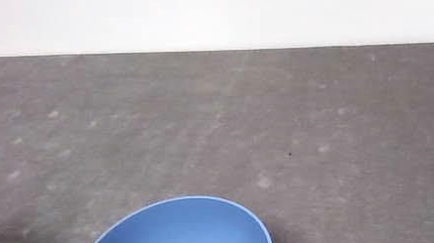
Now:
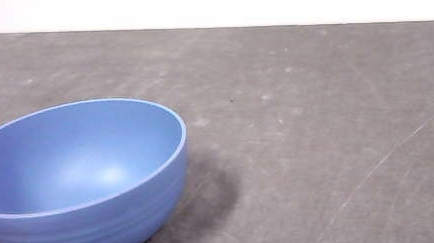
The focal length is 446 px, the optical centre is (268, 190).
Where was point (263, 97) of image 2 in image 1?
[321, 149]
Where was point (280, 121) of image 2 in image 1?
[341, 182]
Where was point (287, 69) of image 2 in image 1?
[340, 111]
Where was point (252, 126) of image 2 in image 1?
[314, 188]
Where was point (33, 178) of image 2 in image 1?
out of view
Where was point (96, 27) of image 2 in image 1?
[144, 49]
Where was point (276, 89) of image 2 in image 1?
[332, 139]
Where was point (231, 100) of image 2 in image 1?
[290, 153]
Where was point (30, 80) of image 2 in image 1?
[94, 124]
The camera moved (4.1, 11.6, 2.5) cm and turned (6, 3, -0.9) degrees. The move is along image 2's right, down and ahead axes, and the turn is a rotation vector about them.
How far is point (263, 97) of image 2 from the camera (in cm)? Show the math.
Same point in image 1: (321, 149)
Lens distortion: small
With the camera's turn undone = (321, 149) rotated by (-6, -3, 0.9) degrees = (298, 197)
Parallax in y = 197 - 97 = 100 px
Pixels from centre = 197 - 190 = 7 px
Depth = (focal length · move down - pixels from centre · move ahead) / parallax = (446 · 11.6 - 7 · 2.5) / 100 = (5173.6 - 17.5) / 100 = 5156.1 / 100 = 51.6 cm
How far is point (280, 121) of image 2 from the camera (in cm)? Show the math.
Same point in image 1: (341, 182)
Lens distortion: small
With the camera's turn undone = (341, 182) rotated by (-6, -3, 0.9) degrees = (317, 230)
Parallax in y = 230 - 121 = 109 px
Pixels from centre = 230 - 190 = 40 px
Depth = (focal length · move down - pixels from centre · move ahead) / parallax = (446 · 11.6 - 40 · 2.5) / 109 = (5173.6 - 100) / 109 = 5073.6 / 109 = 46.5 cm
